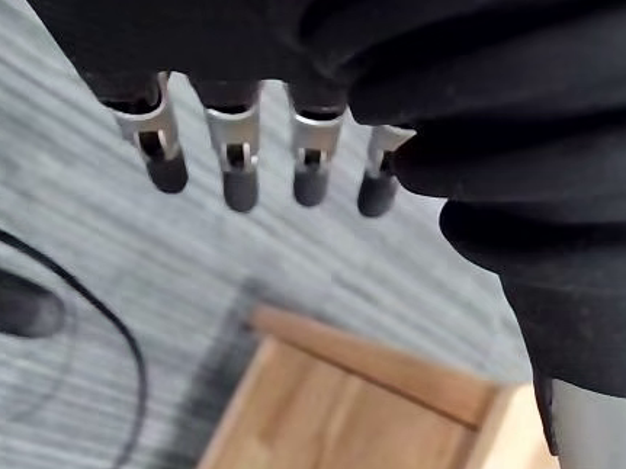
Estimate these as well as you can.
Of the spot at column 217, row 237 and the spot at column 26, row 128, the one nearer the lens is the spot at column 26, row 128.
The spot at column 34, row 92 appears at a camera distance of 52 cm.
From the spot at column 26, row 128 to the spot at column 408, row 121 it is 58 cm.
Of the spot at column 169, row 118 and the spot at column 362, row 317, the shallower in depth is the spot at column 169, row 118.
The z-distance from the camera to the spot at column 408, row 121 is 7 cm.
